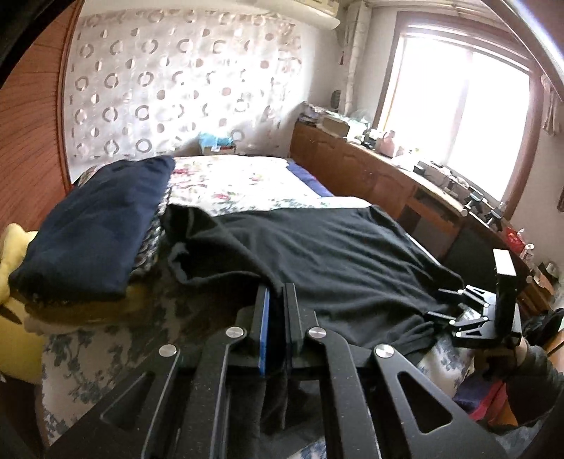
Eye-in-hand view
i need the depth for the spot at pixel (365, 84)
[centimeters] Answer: 166 cm.
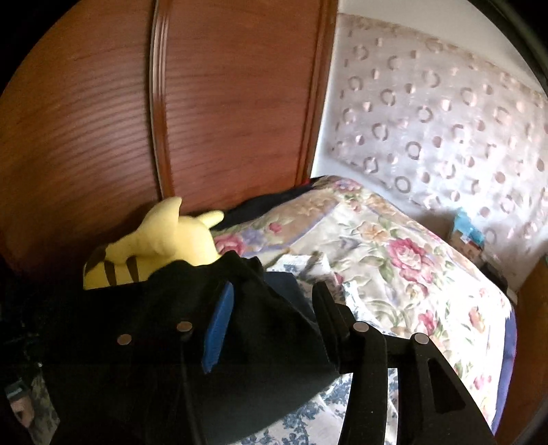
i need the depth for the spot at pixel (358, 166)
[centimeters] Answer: 157 cm.
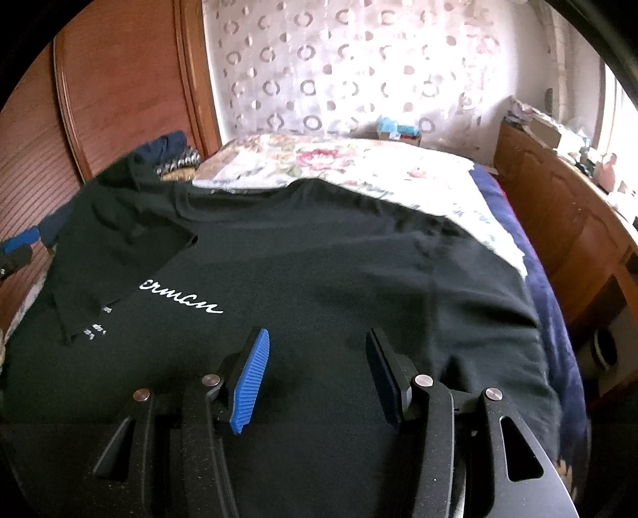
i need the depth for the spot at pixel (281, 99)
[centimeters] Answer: 163 cm.
